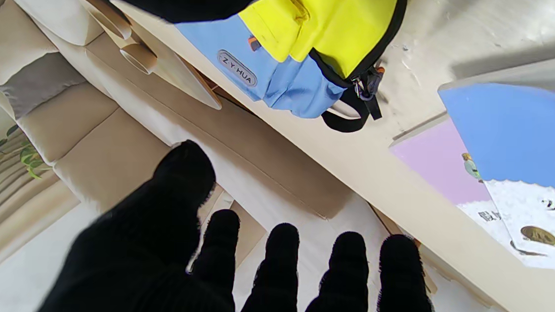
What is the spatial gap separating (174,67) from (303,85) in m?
0.55

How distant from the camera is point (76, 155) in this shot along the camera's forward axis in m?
0.60

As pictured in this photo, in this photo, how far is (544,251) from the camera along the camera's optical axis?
10.98 inches

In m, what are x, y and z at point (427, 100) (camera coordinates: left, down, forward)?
(-0.145, -0.054, 0.263)

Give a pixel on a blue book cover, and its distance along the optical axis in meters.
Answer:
[516,135], 0.193 meters

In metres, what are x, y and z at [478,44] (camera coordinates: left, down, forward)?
(-0.145, -0.080, 0.196)

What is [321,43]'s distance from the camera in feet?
0.80

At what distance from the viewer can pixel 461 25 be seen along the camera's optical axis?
0.19 meters

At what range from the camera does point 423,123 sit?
0.29m

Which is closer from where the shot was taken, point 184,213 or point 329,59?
point 184,213

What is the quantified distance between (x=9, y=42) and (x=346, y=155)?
0.95 meters

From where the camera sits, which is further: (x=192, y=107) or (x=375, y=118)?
(x=192, y=107)

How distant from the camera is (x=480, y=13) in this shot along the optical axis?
181 mm

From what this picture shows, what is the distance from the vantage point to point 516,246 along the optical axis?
0.998 ft

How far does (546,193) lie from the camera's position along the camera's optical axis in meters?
0.22

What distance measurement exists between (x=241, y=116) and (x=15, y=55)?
64.7 centimetres

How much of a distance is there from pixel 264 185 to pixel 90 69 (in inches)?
23.12

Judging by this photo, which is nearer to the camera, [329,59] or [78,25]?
[329,59]
